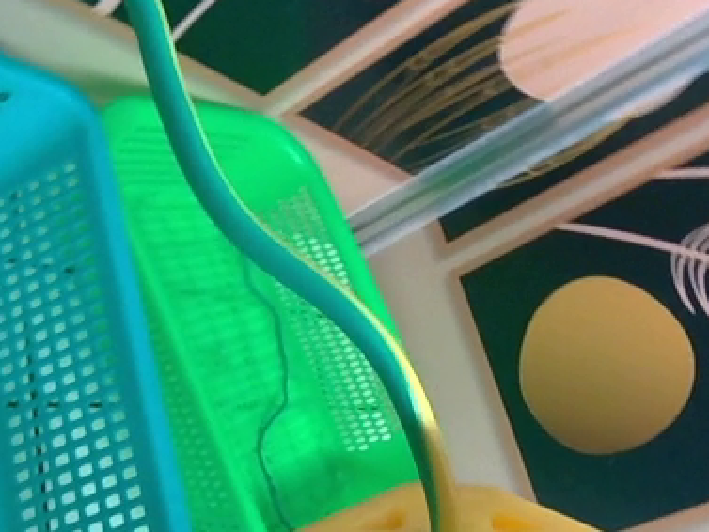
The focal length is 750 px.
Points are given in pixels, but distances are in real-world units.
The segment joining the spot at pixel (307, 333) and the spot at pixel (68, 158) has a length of 30.2 cm.
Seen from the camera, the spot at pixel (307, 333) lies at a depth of 71.5 cm.
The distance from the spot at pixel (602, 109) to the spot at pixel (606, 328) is 22.9 cm.
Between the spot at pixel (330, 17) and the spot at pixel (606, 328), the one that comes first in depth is the spot at pixel (330, 17).
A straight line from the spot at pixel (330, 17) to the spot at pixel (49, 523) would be 39.8 cm long.
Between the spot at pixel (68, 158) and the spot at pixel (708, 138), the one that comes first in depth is the spot at pixel (68, 158).
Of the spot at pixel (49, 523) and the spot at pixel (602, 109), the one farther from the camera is the spot at pixel (602, 109).
